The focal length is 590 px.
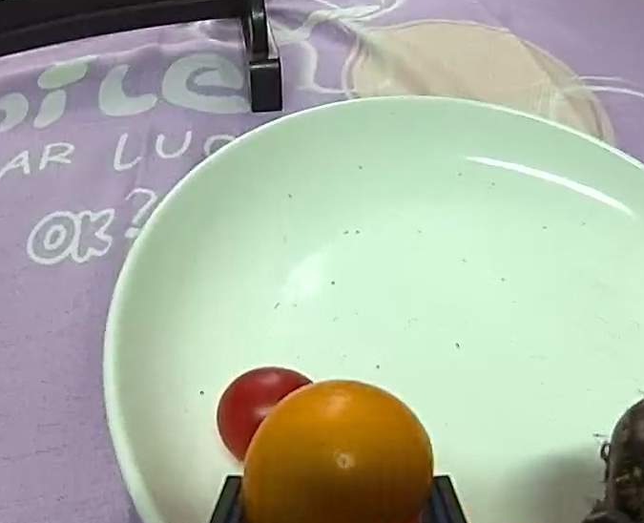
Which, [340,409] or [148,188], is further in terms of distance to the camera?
[148,188]

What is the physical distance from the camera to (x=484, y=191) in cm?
25.6

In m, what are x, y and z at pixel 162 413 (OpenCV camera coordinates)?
(-0.046, 0.043, 0.161)

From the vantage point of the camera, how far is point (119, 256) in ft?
0.742

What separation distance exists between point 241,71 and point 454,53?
0.419ft

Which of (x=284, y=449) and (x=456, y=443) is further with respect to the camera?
(x=456, y=443)

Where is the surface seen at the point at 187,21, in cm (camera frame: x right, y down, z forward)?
(-8.3, -15.1, 33.9)

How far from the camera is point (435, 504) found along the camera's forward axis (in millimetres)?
104

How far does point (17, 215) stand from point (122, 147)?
2.39 inches

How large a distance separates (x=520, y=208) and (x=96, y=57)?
0.270 m

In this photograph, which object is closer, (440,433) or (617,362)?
(440,433)

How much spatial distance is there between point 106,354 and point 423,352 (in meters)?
0.106

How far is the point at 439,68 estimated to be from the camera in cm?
32.8

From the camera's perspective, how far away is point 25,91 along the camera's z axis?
315 mm

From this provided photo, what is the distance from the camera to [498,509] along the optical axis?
0.531 ft

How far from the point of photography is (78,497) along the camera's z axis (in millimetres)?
159

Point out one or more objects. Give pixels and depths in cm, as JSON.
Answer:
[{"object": "orange fruit", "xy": [339, 470], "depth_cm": 9.8}, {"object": "white plate", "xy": [430, 271], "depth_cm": 22.8}]

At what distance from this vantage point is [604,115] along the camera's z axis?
0.311 meters
